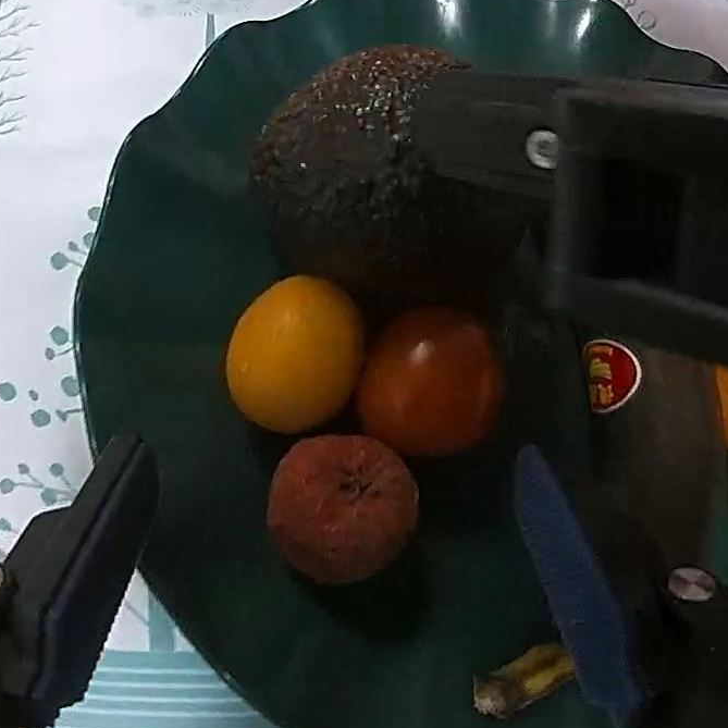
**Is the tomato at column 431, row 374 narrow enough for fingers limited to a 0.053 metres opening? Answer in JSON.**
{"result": true}

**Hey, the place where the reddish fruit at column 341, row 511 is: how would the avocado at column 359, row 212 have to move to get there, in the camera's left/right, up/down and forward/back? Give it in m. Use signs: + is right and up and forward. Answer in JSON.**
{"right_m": -0.004, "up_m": -0.060, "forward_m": -0.009}

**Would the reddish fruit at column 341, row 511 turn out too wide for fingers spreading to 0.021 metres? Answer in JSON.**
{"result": true}

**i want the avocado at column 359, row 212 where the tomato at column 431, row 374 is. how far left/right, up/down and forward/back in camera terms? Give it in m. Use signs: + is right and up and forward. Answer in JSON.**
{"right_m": 0.016, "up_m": -0.034, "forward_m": 0.004}

